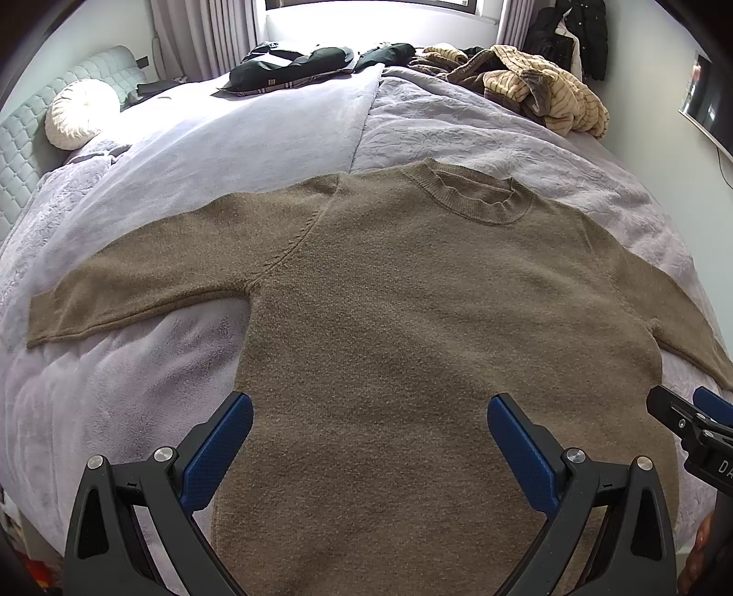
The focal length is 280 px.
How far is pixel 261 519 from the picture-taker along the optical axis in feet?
0.430

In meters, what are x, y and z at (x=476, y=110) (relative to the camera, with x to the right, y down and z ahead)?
(0.212, -0.399, 0.424)

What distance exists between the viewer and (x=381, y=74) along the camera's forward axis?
571 mm

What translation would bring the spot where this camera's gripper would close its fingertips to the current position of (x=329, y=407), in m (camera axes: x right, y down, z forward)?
(-0.026, 0.028, 0.049)

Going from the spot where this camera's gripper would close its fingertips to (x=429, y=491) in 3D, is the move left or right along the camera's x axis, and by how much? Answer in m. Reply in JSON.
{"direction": "right", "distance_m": 0.038}

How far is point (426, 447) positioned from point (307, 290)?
0.147m

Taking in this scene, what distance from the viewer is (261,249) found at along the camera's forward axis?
0.239m

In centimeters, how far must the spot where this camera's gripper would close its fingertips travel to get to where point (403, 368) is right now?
6.8

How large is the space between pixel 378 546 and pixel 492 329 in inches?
7.11

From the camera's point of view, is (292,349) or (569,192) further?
(569,192)

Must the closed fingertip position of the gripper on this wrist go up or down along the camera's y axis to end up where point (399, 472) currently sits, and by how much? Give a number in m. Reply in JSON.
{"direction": "down", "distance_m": 0.065}

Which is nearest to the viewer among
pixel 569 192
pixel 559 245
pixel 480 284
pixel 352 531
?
pixel 352 531

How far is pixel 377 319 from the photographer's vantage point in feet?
0.702

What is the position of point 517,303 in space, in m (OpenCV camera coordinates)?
(0.132, -0.009, 0.229)

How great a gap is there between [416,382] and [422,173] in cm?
24.0

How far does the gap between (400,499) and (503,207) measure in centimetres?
32.2

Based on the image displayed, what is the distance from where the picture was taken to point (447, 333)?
0.212 metres

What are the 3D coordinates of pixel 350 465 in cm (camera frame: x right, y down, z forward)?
(-1.2, 9.5, 15.9)

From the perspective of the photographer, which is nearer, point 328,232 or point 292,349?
point 292,349

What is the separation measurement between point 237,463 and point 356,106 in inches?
22.60

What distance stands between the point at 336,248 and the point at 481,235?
0.502 ft

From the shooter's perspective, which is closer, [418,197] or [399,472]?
[399,472]

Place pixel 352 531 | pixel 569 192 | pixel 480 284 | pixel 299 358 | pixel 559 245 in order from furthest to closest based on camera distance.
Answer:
pixel 569 192, pixel 559 245, pixel 480 284, pixel 299 358, pixel 352 531

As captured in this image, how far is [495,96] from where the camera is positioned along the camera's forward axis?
50.3 cm

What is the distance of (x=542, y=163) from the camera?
34.9cm

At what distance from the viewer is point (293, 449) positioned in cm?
16.1

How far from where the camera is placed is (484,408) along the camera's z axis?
176mm
